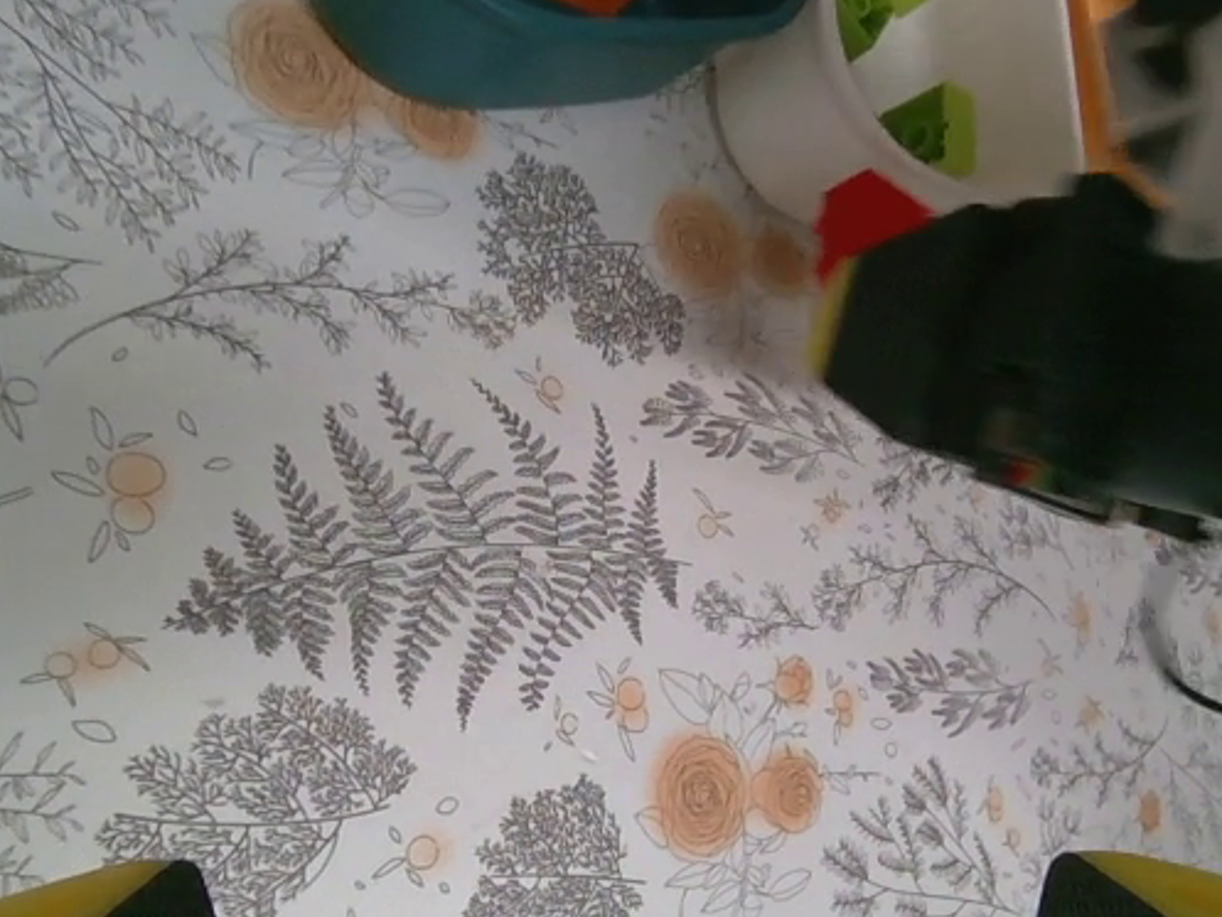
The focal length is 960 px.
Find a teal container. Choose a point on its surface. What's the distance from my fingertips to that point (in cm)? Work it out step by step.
Where the fingertips would meet: at (624, 900), depth ~ 9.4 cm
Teal container: at (463, 33), depth ~ 24.6 cm
Ahead = object depth - fingertip depth = 24.6 - 9.4 = 15.2 cm
Right of the fingertips ~ -3.9 cm
Down from the fingertips ~ -16.8 cm
Straight-line distance = sqrt(ahead**2 + right**2 + down**2) = sqrt(15.2**2 + (-3.9)**2 + (-16.8)**2) = 23.0 cm
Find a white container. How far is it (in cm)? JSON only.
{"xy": [797, 106], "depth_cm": 32.4}
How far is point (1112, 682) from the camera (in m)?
0.468
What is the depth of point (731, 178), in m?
0.364
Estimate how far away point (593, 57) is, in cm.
26.5
